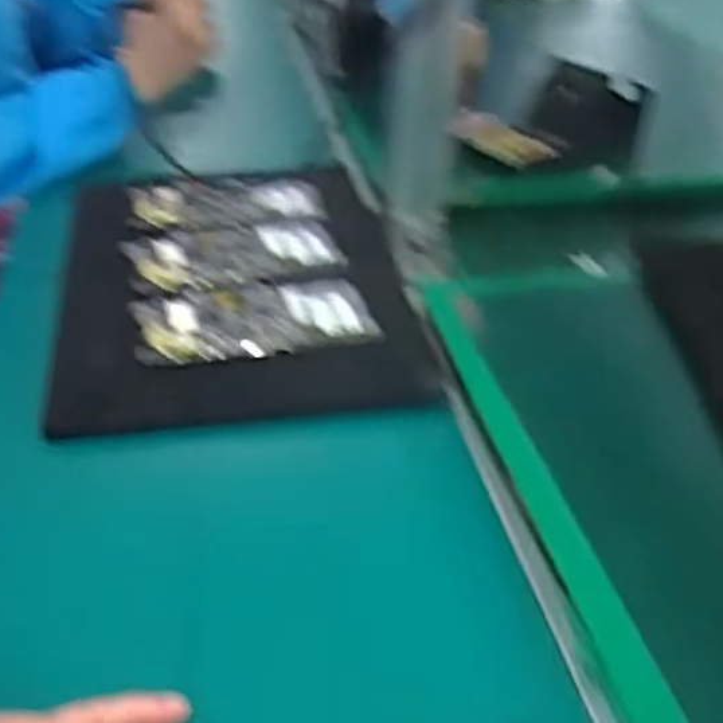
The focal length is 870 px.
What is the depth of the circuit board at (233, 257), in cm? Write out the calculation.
Endpoints: (131, 266), (335, 241)
Actual size: about 15.7 cm
Size in pixels = sqrt((335 - 131)^2 + (266 - 241)^2) = 206 px
Distance = focal length * actual size / size in pixels = 870 * 15.7 / 206 = 66.3 cm
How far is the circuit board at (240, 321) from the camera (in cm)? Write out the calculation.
Endpoints: (134, 350), (376, 321)
Actual size: about 16.5 cm
Size in pixels = sqrt((376 - 134)^2 + (350 - 321)^2) = 244 px
Distance = focal length * actual size / size in pixels = 870 * 16.5 / 244 = 58.8 cm
